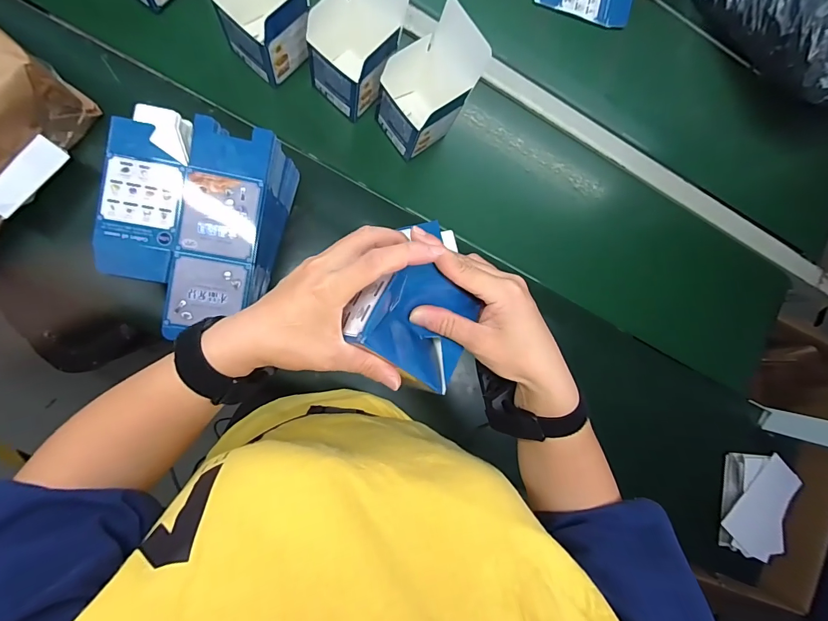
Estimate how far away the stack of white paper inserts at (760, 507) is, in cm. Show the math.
Edge pixels: (760, 455), (760, 561)
True size ≈ 18.5 cm
Apparent size = 561 - 455 = 106 px
Focal length ≈ 400 px
Depth = focal length · true size / apparent size = 400 · 18.5 / 106 = 69.8 cm
